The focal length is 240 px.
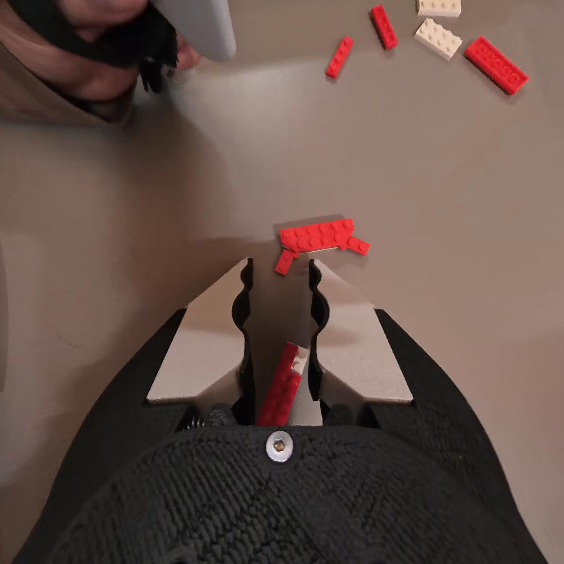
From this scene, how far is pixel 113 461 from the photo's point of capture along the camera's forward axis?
0.05 metres

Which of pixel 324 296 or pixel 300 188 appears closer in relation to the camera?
pixel 324 296

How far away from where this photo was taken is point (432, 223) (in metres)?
0.17

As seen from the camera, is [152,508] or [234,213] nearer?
[152,508]

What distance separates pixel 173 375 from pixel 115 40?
0.391 feet

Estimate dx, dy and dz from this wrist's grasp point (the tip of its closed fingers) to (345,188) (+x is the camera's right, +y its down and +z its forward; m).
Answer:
(0.045, -0.052, 0.013)

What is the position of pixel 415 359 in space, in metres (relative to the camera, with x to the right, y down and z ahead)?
(0.042, 0.024, 0.074)

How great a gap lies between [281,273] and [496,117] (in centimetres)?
19.8

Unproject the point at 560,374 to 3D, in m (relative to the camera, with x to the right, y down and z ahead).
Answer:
(0.185, 0.061, 0.157)

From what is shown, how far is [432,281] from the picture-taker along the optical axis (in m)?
0.16

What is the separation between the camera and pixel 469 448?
2.09 inches

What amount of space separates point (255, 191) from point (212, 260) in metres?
0.06

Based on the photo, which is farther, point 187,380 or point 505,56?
point 505,56

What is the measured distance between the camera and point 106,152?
0.534 ft

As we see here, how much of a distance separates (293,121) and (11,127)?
0.636 ft

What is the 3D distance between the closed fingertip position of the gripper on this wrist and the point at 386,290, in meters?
0.07

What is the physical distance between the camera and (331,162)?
16.8 centimetres

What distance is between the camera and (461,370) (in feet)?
0.51

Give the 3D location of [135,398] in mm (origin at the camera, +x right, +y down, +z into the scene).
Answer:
(-39, 31, 63)

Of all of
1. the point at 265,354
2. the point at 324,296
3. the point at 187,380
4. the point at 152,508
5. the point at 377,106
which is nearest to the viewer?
the point at 152,508

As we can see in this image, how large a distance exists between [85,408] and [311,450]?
0.539 ft

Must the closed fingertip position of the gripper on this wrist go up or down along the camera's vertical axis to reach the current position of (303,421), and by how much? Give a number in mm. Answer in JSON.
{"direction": "down", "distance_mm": 102}

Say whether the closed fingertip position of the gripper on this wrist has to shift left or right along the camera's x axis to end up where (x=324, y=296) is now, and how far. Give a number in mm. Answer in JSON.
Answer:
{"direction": "right", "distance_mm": 19}

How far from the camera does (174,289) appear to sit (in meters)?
0.15

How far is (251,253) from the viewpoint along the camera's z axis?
0.16 meters

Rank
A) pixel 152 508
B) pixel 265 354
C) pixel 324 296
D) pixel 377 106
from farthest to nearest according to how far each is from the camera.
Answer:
1. pixel 377 106
2. pixel 265 354
3. pixel 324 296
4. pixel 152 508

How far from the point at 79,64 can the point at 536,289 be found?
29.3cm
